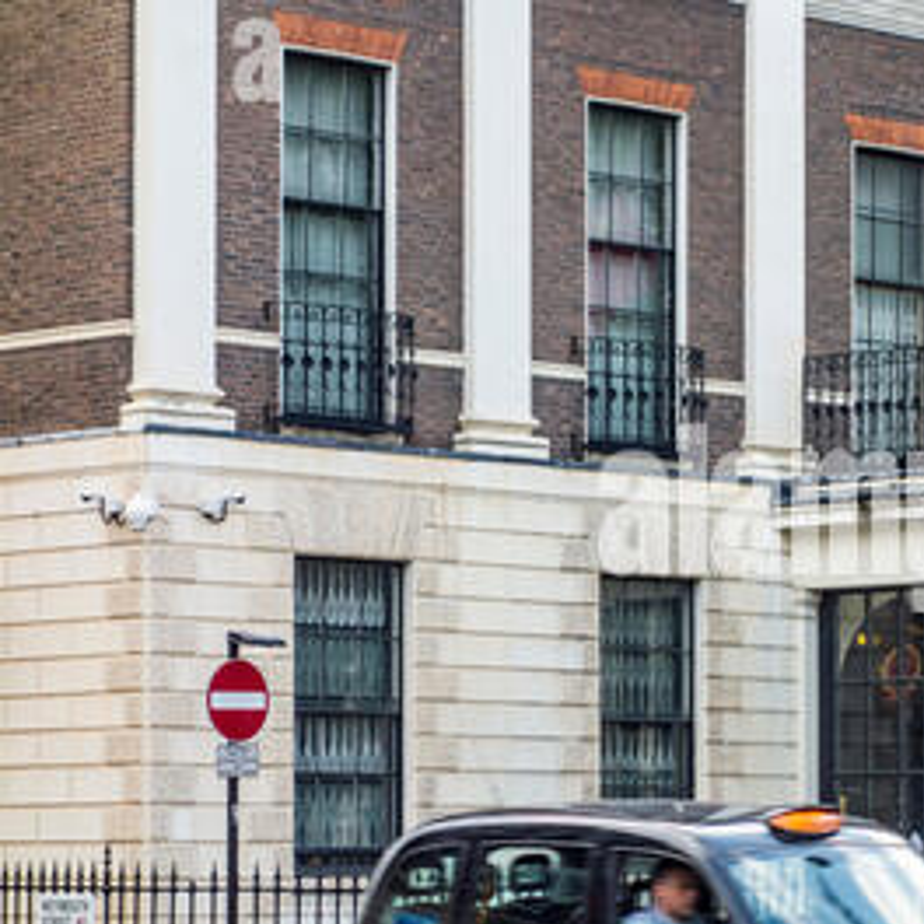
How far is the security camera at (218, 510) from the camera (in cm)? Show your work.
Edges: (199, 515), (246, 496)
True span ≈ 37.8 cm
Apparent span = √((246 − 199)² + (515 − 496)²) = 51 px
Focal length ≈ 3270 px
Depth = focal length × true span / apparent span = 3270 × 37.8 / 51 = 2423.6 cm
